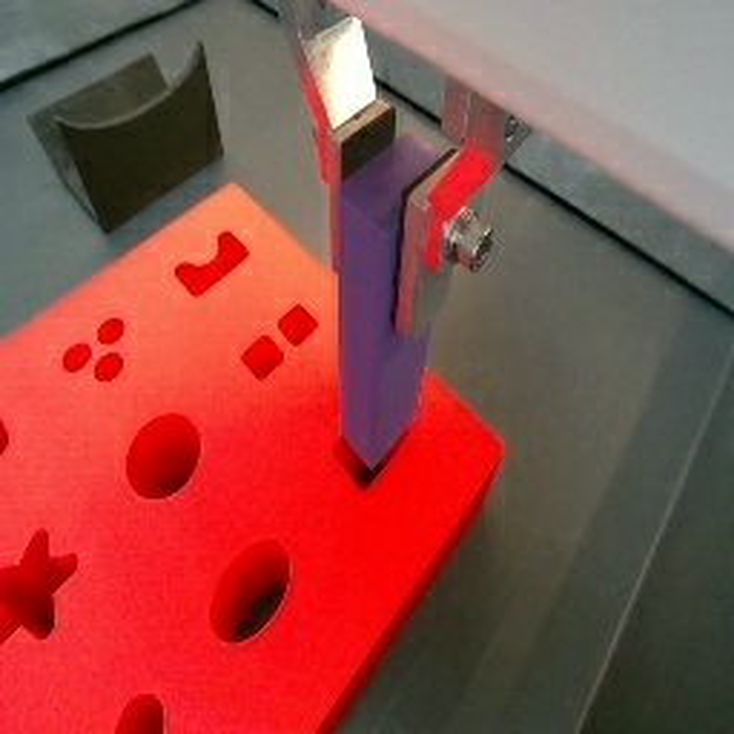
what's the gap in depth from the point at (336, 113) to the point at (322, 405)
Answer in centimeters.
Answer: 10.9cm
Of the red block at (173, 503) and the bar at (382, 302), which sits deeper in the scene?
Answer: the red block
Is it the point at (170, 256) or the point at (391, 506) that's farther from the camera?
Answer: the point at (170, 256)
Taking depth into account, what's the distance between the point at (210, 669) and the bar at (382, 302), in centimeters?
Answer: 12.9cm
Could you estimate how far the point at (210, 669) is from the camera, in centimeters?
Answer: 17.6cm
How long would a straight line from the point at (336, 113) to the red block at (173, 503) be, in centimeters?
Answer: 15.2cm
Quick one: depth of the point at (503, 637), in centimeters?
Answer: 22.8cm
